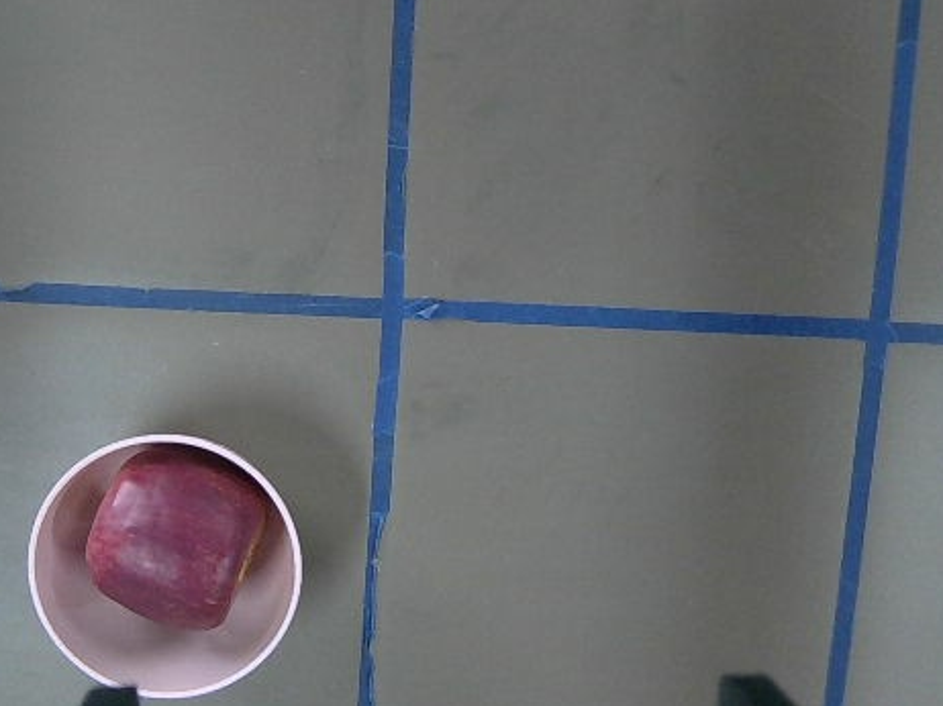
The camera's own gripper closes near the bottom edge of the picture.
1. Please estimate how far the small pink bowl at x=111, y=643 lies ahead of the gripper tips along its pointing axis. No need to be exact.
about 26 centimeters
